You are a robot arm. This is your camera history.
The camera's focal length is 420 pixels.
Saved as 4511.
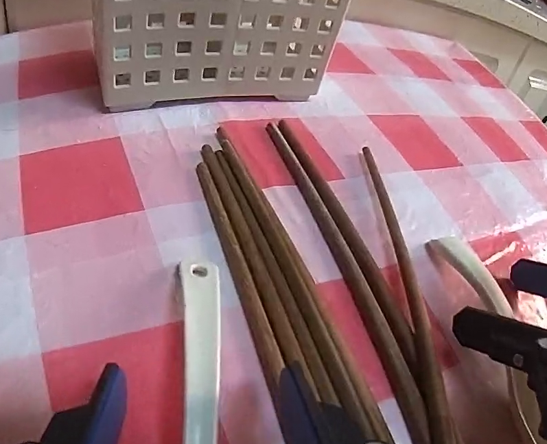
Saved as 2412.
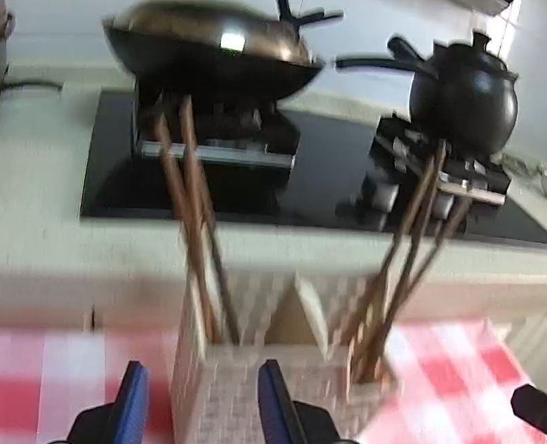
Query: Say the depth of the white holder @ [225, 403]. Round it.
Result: Approx. 23cm.
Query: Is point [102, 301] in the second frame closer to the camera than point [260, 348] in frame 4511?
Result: No.
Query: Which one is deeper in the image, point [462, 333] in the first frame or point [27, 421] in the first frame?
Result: Point [462, 333] in the first frame.
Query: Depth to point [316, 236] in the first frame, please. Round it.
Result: Approx. 20cm.
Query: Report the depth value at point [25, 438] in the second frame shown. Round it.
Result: Approx. 25cm.
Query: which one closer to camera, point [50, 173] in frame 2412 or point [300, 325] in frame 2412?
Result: Point [300, 325] in frame 2412.
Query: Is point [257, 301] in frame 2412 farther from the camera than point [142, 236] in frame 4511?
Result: Yes.
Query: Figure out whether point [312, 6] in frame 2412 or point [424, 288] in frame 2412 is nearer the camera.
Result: Point [424, 288] in frame 2412.
